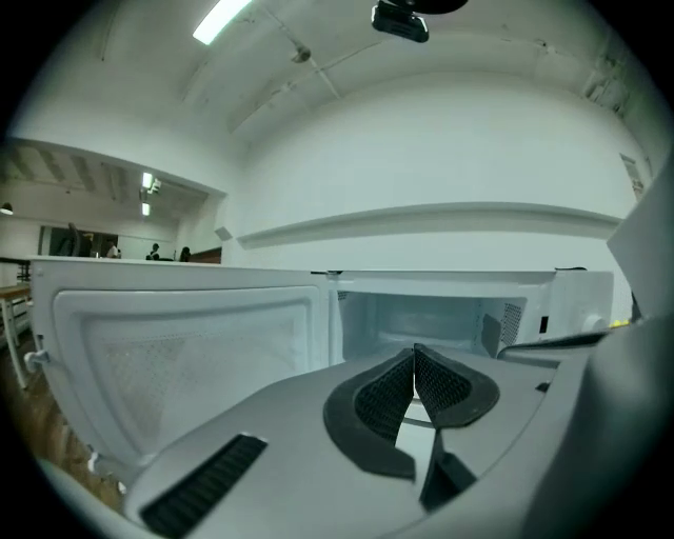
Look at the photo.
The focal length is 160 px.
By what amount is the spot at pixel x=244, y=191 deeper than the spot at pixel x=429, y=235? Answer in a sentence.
Depth-wise, the spot at pixel x=244, y=191 exceeds the spot at pixel x=429, y=235 by 95.8 centimeters.
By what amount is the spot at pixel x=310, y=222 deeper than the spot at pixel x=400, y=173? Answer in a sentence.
Depth-wise, the spot at pixel x=310, y=222 exceeds the spot at pixel x=400, y=173 by 41.1 centimeters.
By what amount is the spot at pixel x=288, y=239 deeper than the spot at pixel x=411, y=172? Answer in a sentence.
Depth-wise, the spot at pixel x=288, y=239 exceeds the spot at pixel x=411, y=172 by 71.4 centimeters.
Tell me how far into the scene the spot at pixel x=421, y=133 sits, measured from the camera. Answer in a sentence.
The z-distance from the camera to the spot at pixel x=421, y=133 is 93.6 centimeters.
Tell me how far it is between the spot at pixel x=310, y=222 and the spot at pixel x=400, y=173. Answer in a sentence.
A string stretched from the spot at pixel x=310, y=222 to the spot at pixel x=400, y=173 would measure 87.7 centimeters.
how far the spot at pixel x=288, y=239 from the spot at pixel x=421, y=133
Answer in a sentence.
The spot at pixel x=288, y=239 and the spot at pixel x=421, y=133 sit about 161.7 centimeters from each other.
